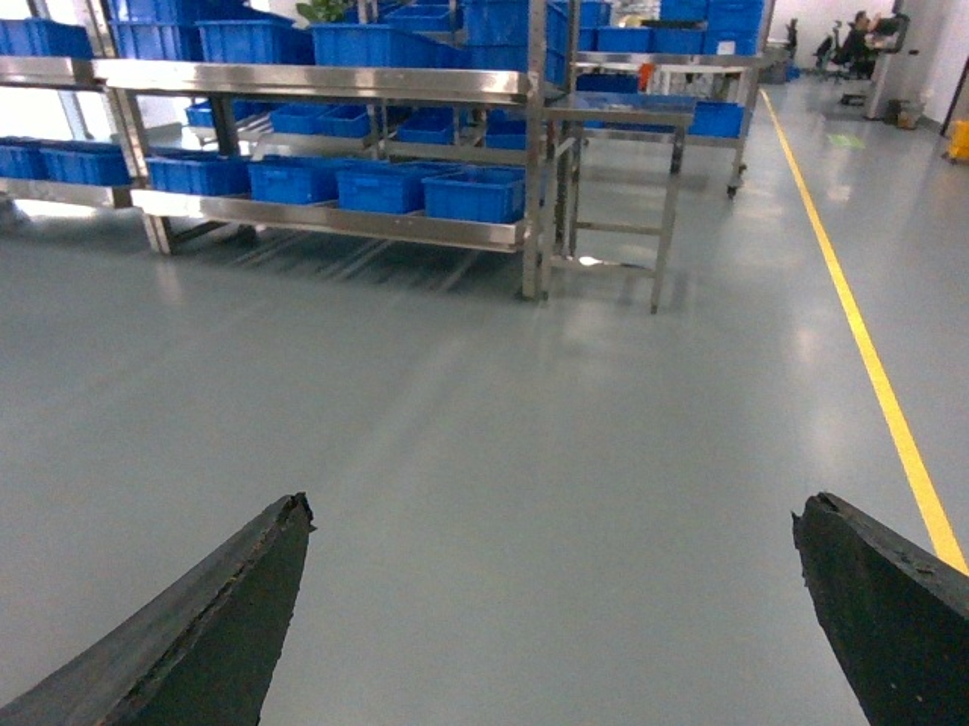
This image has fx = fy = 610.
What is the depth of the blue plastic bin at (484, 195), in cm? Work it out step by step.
Physical size: about 39.2 cm
Endpoints: (426, 195), (524, 195)
Size in the image = 524 - 426 = 98 px
Depth = focal length * physical size / size in the image = 610 * 39.2 / 98 = 244.0 cm
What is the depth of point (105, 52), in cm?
263.0
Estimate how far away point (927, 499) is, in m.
1.539
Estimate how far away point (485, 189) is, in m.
2.290
